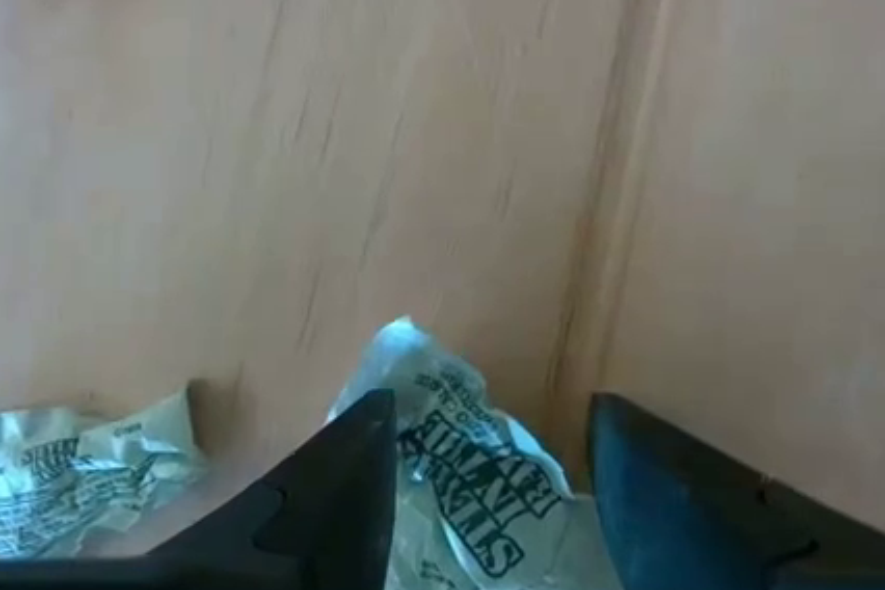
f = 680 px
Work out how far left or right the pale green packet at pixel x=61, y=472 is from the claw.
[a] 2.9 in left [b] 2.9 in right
[a]
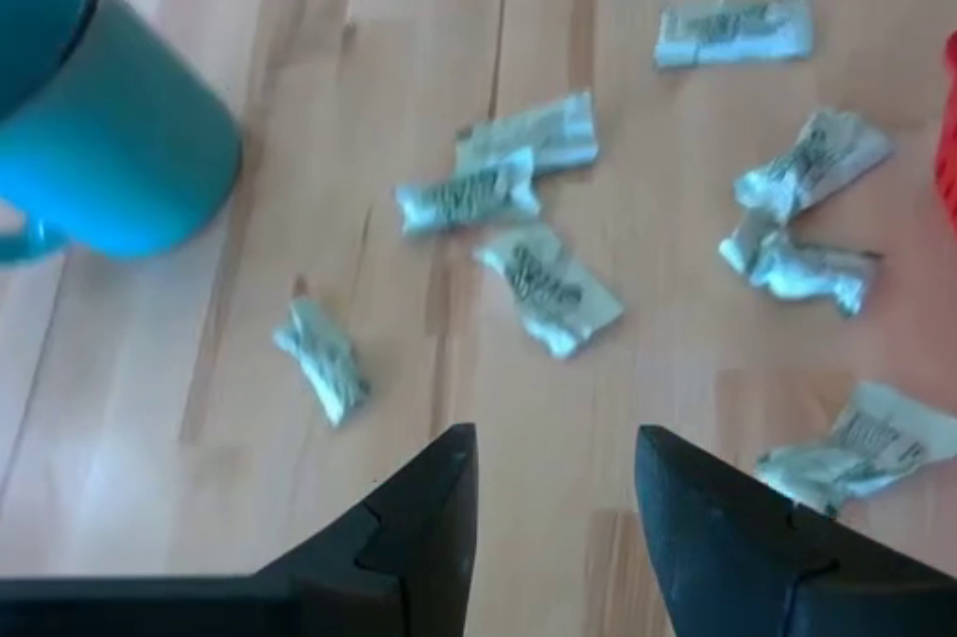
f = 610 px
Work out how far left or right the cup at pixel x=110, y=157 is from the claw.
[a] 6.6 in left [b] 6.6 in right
[a]
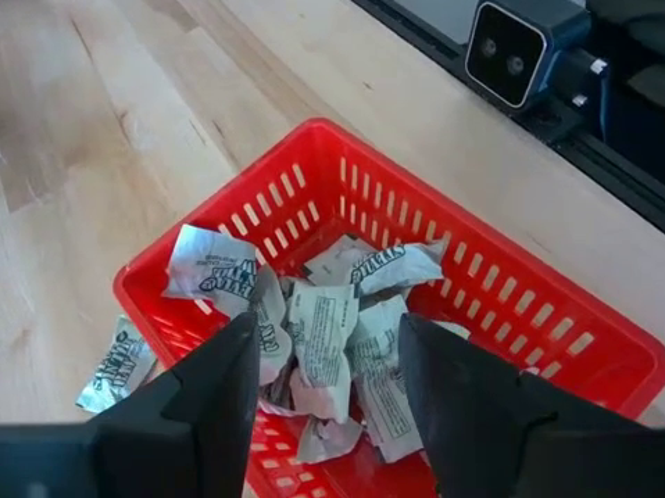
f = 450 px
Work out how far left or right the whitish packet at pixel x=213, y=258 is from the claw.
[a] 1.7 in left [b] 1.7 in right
[a]
